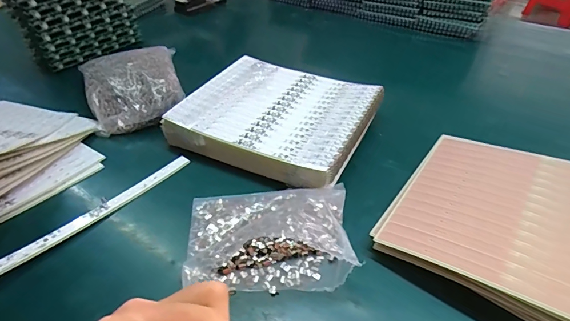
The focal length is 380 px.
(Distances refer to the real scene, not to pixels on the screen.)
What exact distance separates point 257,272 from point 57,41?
69.8 centimetres

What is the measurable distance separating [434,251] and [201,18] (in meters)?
1.000

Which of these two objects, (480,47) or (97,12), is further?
(480,47)

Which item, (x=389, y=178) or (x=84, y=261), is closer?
(x=84, y=261)

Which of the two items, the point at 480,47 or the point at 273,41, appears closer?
the point at 480,47

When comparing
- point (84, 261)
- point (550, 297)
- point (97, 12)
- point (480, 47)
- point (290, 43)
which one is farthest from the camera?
point (290, 43)

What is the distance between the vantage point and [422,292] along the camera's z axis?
439mm

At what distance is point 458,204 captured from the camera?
1.574ft

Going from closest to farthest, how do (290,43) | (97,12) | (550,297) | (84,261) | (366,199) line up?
(550,297)
(84,261)
(366,199)
(97,12)
(290,43)

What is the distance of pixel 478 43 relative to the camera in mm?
1043

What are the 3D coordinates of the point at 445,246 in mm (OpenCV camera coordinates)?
(181, 97, 428)

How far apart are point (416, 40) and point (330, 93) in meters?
0.522

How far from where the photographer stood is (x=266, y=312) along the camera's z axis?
0.413m

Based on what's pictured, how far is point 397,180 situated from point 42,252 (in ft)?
1.597

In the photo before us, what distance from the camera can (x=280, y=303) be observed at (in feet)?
1.377

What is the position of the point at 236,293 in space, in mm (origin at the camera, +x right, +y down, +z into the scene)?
(-55, 149, 425)

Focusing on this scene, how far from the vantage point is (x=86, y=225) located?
506 millimetres

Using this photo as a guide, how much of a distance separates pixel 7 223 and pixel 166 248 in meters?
0.242

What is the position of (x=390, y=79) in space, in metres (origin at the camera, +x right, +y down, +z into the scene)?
(0.311, -0.240, 1.117)

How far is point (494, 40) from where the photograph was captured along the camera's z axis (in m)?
1.027

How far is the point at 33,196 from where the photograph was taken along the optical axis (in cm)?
54.9

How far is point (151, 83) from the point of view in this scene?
681mm

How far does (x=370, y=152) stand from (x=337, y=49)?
0.628m
